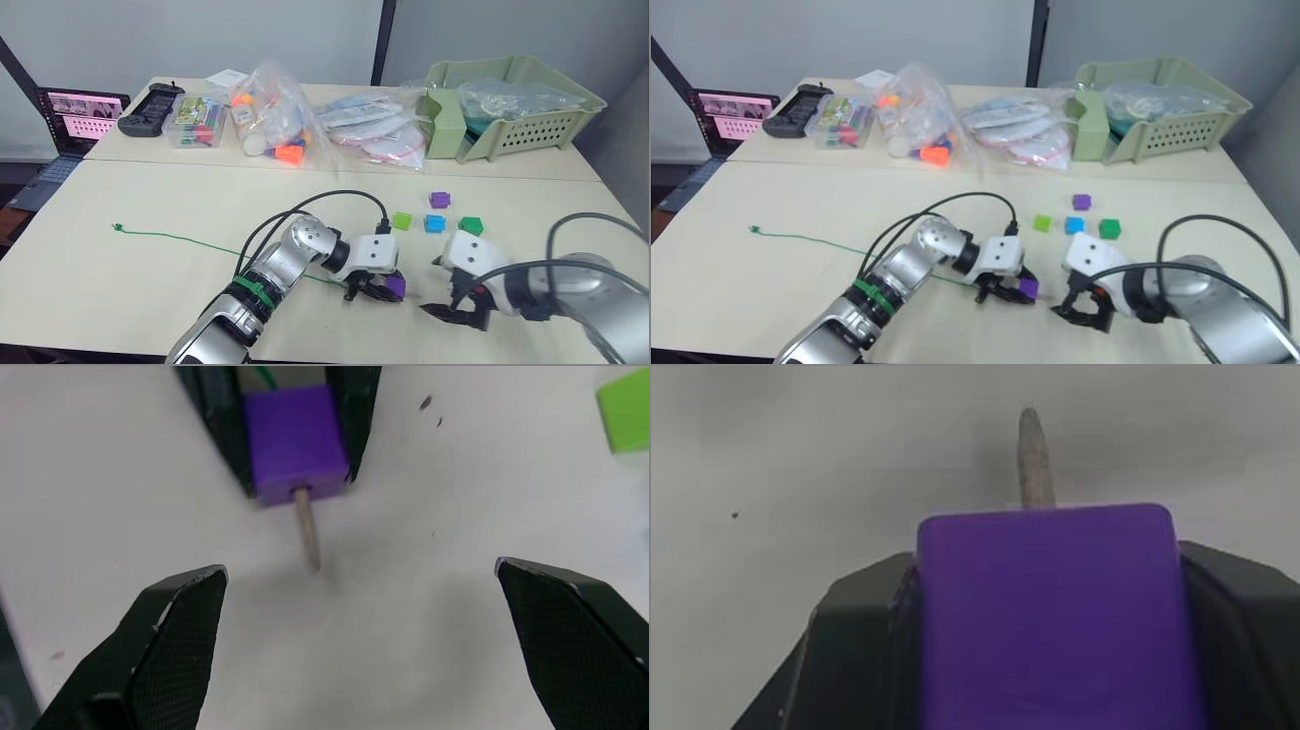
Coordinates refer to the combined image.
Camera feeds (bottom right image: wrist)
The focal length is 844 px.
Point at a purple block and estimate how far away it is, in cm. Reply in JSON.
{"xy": [1053, 658], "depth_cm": 8.2}
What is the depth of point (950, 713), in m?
0.080
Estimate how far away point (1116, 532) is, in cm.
9.0
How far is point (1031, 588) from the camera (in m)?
0.087
